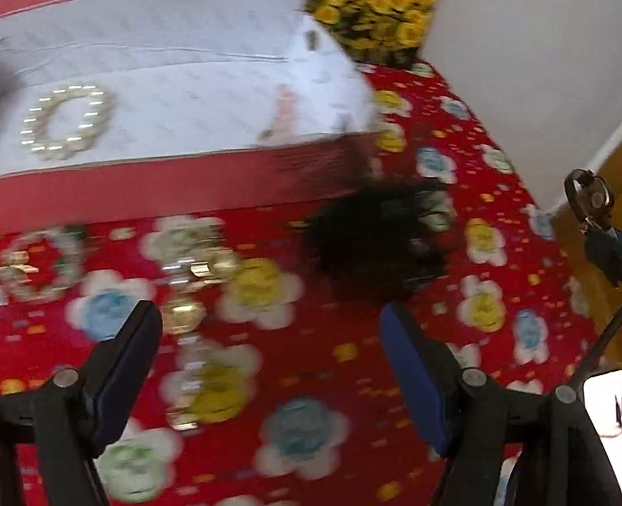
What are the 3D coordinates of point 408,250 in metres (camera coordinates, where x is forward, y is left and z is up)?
(0.164, -0.047, 0.001)

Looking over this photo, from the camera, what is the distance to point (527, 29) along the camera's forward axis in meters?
0.375

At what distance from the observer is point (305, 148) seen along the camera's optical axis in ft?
0.521

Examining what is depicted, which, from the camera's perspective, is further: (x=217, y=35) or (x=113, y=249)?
(x=217, y=35)

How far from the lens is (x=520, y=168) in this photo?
2.245ft

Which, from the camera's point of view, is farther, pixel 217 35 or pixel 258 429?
pixel 217 35

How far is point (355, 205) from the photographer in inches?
6.39

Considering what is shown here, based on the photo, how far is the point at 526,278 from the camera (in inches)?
8.57

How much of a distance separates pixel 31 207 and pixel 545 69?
28.04 inches

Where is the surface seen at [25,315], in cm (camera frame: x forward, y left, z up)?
(12.6, 13.8, -3.5)

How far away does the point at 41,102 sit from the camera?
7.23 inches

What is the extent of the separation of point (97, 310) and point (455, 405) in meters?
0.151

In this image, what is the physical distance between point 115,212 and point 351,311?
13.1 cm

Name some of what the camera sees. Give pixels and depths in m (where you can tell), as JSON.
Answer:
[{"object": "small gold bow", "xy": [19, 259], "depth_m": 0.135}, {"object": "white wall", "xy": [556, 0]}, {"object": "black feathery hair ornament", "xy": [378, 238], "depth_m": 0.162}]

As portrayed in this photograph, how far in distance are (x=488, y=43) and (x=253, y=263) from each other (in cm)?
47.4

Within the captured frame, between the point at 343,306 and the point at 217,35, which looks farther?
the point at 217,35

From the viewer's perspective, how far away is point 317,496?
0.404ft

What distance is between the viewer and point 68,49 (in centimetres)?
19.3
